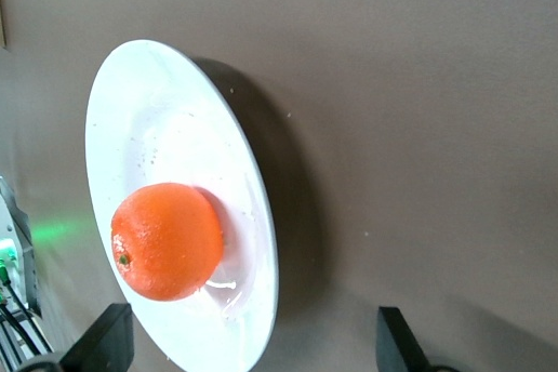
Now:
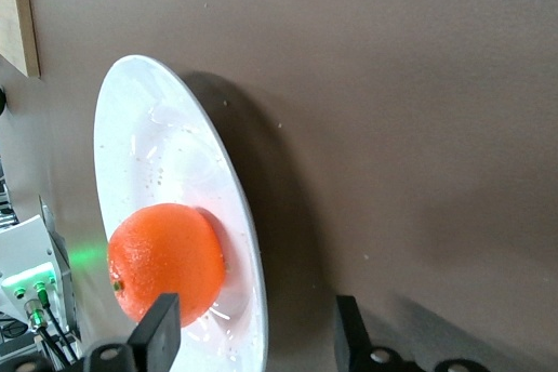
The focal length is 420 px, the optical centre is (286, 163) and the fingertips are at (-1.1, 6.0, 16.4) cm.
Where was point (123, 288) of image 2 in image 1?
[130, 261]
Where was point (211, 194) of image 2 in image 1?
[211, 174]
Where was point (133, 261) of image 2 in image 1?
[142, 236]
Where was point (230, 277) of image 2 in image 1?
[228, 252]
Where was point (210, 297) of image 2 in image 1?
[211, 270]
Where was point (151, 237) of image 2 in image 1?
[160, 214]
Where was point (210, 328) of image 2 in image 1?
[204, 300]
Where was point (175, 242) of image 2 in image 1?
[183, 219]
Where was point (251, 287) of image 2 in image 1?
[251, 262]
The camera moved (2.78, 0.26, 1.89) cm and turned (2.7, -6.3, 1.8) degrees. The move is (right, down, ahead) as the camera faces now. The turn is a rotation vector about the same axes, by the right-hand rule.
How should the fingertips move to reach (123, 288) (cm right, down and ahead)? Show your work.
Match in image 1: (130, 261)
Lens distortion: small
With the camera's turn undone = (130, 261) rotated by (-2.7, 6.3, -1.8) degrees = (182, 283)
Shift in x = 182 - 123 = 59 px
Pixels from centre = 182 - 286 = -104 px
Depth = (focal length · move right - pixels from centre · move ahead) / shift = (420 · 2.78 - (-104) · 1.89) / 59 = (1167.6 - (-196.56)) / 59 = 1364.16 / 59 = 23.1 cm
Right of the camera = (x - centre x) · depth / focal length = (123 - 286) · 23.1 / 420 = -9.0 cm
Down from the camera = (y - centre y) · depth / focal length = (288 - 163) · 23.1 / 420 = 6.9 cm
Offset = (right, down, depth) - fingertips = (-9.0, 6.9, 23.1) - (-1.1, 6.0, 16.4) = (-7.9, 0.9, 6.7) cm
Between the fingers? no
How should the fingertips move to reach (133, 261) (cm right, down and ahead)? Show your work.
Match in image 1: (142, 236)
Lens distortion: small
With the camera's turn undone = (142, 236) rotated by (-2.7, 6.3, -1.8) degrees = (193, 258)
Shift in x = 193 - 133 = 60 px
Pixels from centre = 193 - 286 = -93 px
Depth = (focal length · move right - pixels from centre · move ahead) / shift = (420 · 2.78 - (-93) · 1.89) / 60 = (1167.6 - (-175.77)) / 60 = 1343.37 / 60 = 22.4 cm
Right of the camera = (x - centre x) · depth / focal length = (133 - 286) · 22.4 / 420 = -8.2 cm
Down from the camera = (y - centre y) · depth / focal length = (261 - 163) · 22.4 / 420 = 5.2 cm
Offset = (right, down, depth) - fingertips = (-8.2, 5.2, 22.4) - (-1.1, 6.0, 16.4) = (-7.1, -0.8, 6.0) cm
Between the fingers? no
